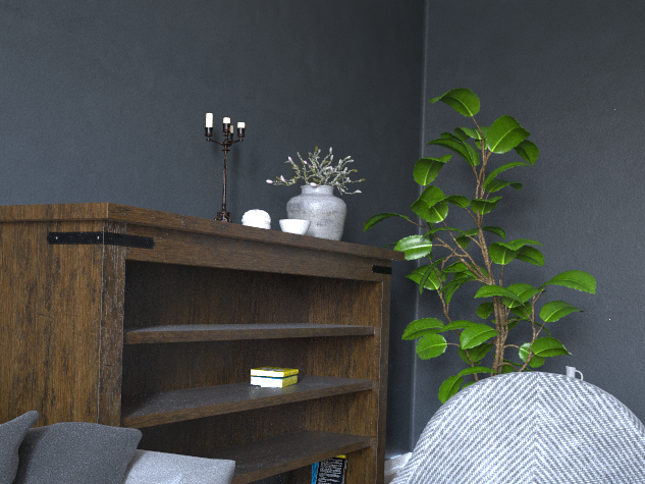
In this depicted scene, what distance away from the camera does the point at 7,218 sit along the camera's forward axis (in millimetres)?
2370

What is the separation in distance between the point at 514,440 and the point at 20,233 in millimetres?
1391

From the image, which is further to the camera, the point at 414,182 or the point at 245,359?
the point at 414,182

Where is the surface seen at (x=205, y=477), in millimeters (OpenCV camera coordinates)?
(-244, 490, 1849)

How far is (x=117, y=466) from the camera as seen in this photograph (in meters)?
1.79

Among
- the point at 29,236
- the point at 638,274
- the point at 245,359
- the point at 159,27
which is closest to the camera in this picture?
the point at 29,236

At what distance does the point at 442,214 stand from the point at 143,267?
1.53 m

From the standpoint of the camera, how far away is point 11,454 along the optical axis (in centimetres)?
161

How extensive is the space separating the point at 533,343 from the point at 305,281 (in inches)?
40.0

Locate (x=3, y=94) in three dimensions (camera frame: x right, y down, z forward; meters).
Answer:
(-0.89, -0.41, 2.54)

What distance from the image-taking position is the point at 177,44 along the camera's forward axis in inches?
128

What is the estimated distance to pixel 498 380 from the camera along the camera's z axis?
187cm

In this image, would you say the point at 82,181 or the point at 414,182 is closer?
the point at 82,181

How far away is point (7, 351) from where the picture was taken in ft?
7.86

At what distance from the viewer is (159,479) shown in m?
1.81

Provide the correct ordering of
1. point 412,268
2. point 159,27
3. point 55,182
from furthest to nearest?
point 412,268
point 159,27
point 55,182

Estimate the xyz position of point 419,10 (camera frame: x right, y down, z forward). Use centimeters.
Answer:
(56, -133, 532)

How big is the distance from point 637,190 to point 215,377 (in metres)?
2.60

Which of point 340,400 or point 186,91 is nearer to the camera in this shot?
point 186,91

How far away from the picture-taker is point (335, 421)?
393 centimetres

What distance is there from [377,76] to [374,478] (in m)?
2.13

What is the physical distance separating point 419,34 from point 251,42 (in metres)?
1.87

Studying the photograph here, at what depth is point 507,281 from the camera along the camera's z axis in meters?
5.05
